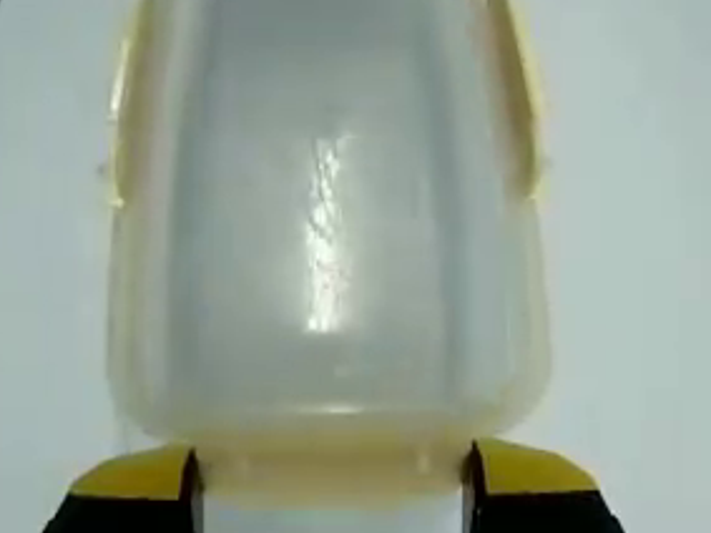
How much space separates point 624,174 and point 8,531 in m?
0.322

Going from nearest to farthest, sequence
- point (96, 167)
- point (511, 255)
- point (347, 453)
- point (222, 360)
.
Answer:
point (347, 453)
point (222, 360)
point (511, 255)
point (96, 167)

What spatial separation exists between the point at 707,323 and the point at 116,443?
0.261 meters

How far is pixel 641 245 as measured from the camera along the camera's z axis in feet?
0.694

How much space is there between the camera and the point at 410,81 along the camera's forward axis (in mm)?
187

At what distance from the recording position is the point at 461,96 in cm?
18.9

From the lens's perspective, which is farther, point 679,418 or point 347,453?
point 679,418

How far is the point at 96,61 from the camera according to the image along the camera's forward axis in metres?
0.213

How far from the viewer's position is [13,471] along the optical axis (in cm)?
18.8

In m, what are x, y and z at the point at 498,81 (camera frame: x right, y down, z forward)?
(0.057, -0.070, 0.193)

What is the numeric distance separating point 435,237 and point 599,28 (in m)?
0.151

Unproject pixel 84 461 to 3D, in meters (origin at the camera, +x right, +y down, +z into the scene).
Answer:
(-0.110, 0.085, 0.191)

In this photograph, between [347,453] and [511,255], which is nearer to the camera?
[347,453]

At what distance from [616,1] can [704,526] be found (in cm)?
26.9

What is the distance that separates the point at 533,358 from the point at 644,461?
0.078m

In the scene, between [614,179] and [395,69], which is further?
[614,179]

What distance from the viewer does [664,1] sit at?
0.762ft

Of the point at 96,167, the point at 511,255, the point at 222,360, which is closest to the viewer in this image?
the point at 222,360

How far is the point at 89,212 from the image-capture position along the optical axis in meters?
0.204

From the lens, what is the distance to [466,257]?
179mm

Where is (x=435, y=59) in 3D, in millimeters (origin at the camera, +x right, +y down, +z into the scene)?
(32, -78, 191)

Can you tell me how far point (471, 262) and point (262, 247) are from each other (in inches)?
2.76

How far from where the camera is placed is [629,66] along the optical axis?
0.735ft
